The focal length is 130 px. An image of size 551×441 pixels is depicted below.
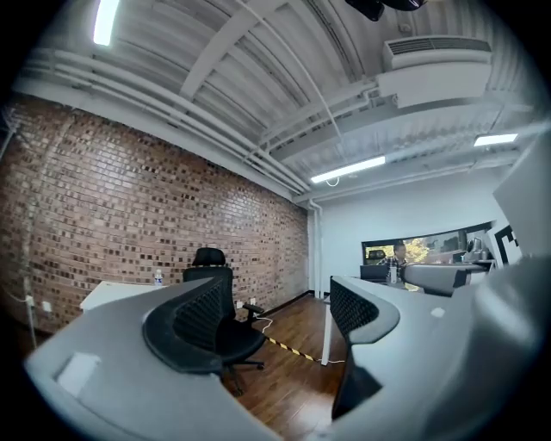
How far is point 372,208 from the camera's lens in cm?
254.1

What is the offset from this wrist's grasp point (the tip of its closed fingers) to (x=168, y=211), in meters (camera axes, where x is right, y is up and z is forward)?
(-1.145, 0.111, 1.016)

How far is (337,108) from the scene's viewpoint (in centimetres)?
114.7

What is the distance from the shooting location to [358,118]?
1254mm

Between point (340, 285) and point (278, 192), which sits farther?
point (278, 192)

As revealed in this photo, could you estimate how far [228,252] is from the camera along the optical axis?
5.309ft

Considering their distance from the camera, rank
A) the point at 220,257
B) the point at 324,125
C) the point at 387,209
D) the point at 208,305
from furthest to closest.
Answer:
the point at 387,209, the point at 324,125, the point at 220,257, the point at 208,305

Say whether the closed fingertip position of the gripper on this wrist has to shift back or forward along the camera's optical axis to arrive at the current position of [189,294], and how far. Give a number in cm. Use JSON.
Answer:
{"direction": "back", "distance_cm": 5.5}

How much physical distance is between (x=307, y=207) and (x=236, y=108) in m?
2.506

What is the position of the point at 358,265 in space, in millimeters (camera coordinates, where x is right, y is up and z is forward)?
(1826, -1093, 2516)

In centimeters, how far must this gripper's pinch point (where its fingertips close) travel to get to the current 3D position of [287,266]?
261.5

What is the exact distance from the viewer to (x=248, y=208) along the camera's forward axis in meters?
1.996

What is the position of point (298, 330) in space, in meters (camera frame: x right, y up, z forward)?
(0.302, -1.598, 1.466)

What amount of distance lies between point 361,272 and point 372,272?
14.6cm

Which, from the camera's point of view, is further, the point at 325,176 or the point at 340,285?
the point at 325,176

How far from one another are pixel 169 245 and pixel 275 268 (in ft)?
5.685

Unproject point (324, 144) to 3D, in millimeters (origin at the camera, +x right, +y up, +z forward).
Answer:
(657, 1010, 1604)

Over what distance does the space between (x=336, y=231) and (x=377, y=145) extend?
2.039m

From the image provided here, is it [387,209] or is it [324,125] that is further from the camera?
[387,209]

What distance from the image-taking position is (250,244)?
1.919 metres

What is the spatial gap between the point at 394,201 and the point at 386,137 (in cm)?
143.5

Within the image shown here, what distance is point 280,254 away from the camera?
2427 millimetres

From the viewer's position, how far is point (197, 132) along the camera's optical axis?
1218mm

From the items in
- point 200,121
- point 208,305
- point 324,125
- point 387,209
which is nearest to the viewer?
point 208,305

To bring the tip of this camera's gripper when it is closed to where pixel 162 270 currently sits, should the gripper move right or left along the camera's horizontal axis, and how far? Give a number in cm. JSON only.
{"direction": "left", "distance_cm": 114.8}

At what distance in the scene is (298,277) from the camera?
279.2 cm

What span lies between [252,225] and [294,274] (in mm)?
1504
